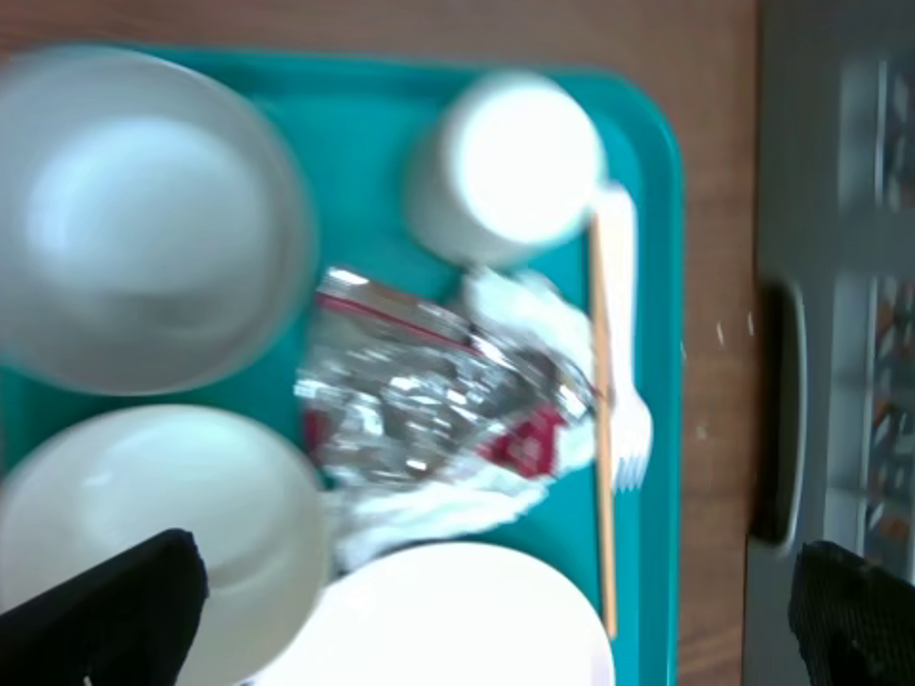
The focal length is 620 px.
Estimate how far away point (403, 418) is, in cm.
26.9
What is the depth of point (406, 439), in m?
0.27
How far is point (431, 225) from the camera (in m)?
0.26
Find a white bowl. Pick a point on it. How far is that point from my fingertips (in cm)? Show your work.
Where the fingertips would meet: at (493, 564), depth ≈ 9.5 cm
White bowl: at (161, 467), depth ≈ 26.6 cm
Forward = object depth − fingertip depth = 26.6 − 9.5 = 17.1 cm
Right of the fingertips ≈ -14.6 cm
Down from the fingertips ≈ 2.0 cm
Straight-line distance = √(forward² + right² + down²) = √(17.1² + (-14.6)² + 2.0²) = 22.6 cm
